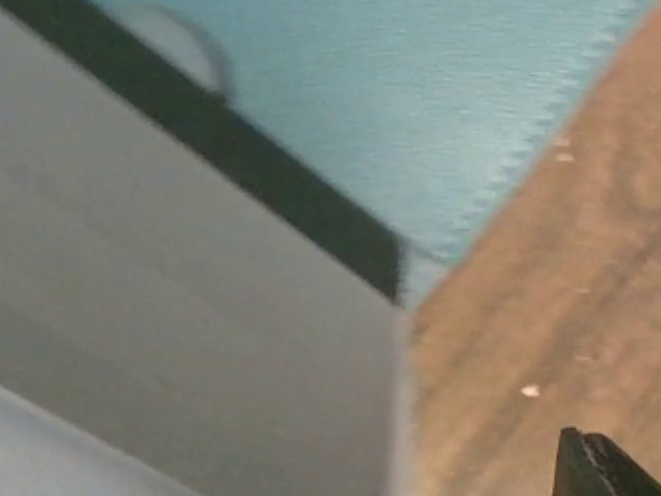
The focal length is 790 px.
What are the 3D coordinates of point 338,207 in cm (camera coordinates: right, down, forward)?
(0.1, -0.6, 11.1)

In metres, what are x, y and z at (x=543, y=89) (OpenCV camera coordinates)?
(0.032, -0.024, 0.114)

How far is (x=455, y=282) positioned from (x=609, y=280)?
1.44 inches

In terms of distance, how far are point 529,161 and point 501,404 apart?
0.05 meters

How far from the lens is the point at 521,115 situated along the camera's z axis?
0.12 metres

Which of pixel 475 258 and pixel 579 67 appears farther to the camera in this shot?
pixel 475 258

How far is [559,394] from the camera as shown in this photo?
5.64 inches

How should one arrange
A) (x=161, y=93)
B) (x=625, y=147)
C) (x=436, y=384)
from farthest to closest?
(x=625, y=147)
(x=436, y=384)
(x=161, y=93)

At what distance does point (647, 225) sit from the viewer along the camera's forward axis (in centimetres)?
15.9

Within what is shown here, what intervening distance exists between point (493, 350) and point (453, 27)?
0.06m

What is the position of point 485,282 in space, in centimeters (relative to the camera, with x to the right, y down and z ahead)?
(2.8, 0.6, 14.0)

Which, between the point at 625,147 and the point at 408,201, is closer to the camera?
the point at 408,201

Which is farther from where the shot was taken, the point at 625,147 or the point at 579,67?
the point at 625,147

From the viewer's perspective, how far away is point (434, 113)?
0.370 feet

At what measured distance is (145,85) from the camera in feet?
0.33

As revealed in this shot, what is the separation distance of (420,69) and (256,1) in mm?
25

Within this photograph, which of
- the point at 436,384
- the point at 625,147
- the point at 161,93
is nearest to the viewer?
the point at 161,93

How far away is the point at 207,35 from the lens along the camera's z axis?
10.4 cm

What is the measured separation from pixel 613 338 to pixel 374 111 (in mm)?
73

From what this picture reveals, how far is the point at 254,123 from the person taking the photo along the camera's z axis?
0.11 meters

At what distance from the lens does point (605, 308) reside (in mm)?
151

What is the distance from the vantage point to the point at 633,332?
0.15 metres

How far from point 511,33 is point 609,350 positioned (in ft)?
0.23
